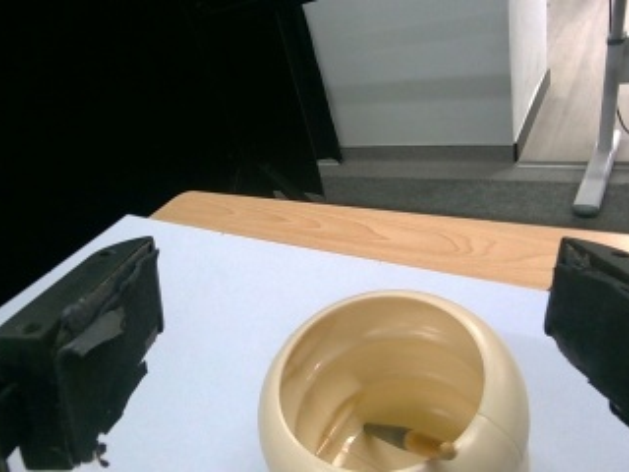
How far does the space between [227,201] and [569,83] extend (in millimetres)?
2118

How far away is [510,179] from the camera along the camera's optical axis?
1.575m

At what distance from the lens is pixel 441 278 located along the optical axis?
0.333 meters

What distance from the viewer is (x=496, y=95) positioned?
1.544m

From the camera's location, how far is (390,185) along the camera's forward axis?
1.762 meters

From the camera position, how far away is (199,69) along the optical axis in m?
1.427

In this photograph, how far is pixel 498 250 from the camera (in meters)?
0.369

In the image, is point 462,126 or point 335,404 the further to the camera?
point 462,126

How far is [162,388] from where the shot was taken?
0.320 m

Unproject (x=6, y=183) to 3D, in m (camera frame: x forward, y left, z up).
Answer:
(1.052, 0.766, 0.130)

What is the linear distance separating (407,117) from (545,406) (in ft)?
5.436

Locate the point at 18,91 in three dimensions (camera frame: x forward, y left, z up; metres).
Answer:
(1.039, 0.728, 0.356)

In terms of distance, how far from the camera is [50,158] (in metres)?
1.121

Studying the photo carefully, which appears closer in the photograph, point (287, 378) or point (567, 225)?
point (287, 378)

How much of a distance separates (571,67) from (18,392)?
2679 millimetres

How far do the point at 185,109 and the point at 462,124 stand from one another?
3.413ft

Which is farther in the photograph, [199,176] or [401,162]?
[401,162]
